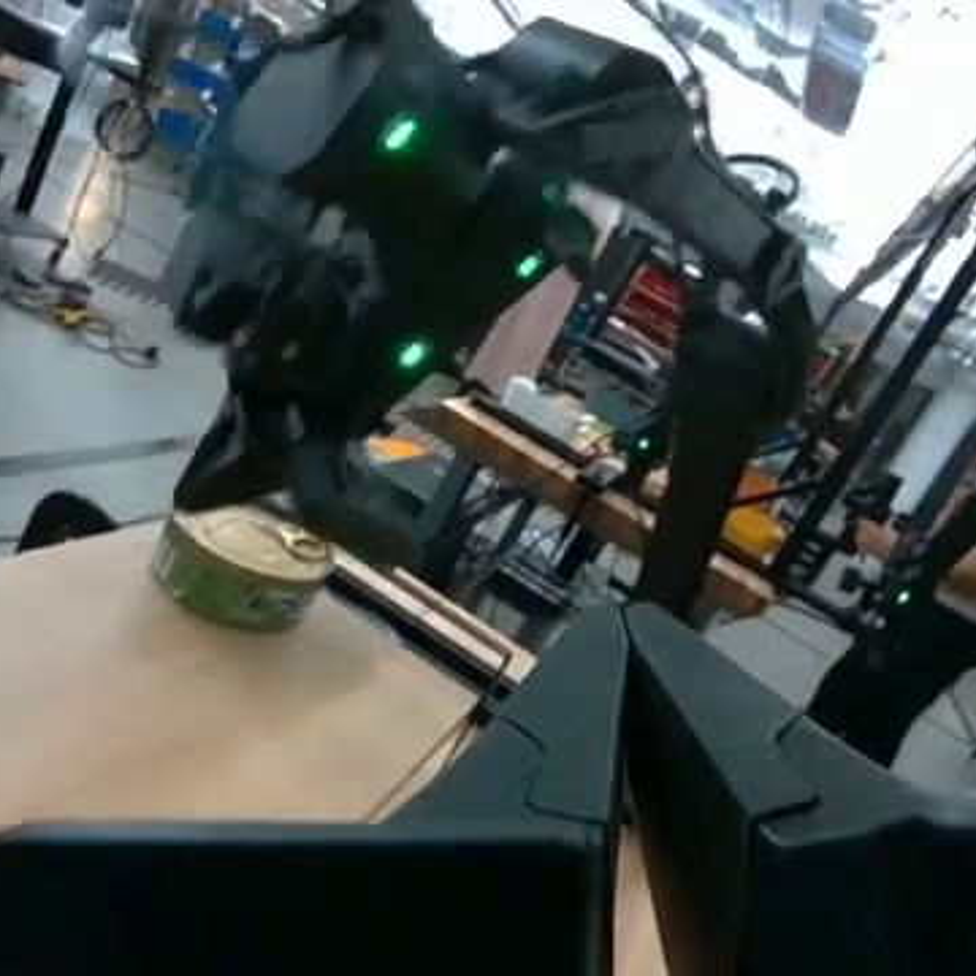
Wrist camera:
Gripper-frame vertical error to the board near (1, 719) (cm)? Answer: down 12.6
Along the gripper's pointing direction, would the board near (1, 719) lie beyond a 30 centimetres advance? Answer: No
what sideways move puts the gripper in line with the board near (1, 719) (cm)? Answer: left 20.6
